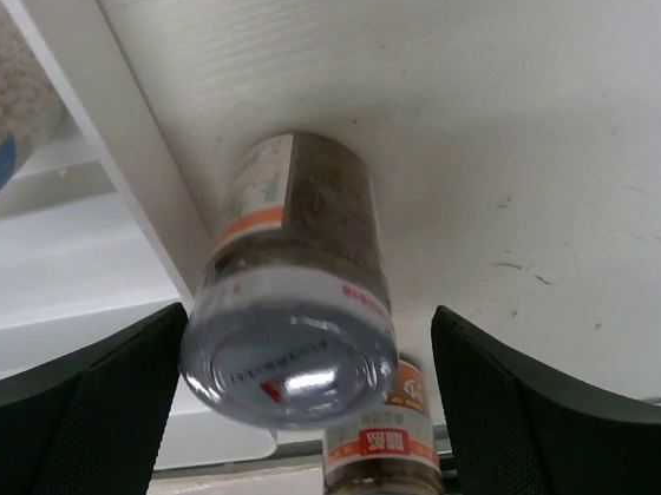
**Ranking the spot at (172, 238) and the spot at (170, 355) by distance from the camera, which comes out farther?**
The spot at (172, 238)

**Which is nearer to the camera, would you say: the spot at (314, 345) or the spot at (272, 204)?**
The spot at (314, 345)

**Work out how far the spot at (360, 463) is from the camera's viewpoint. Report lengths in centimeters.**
21.5cm

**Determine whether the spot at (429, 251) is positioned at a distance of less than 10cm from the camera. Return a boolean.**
False

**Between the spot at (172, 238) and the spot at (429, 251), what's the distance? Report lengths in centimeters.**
11.7cm

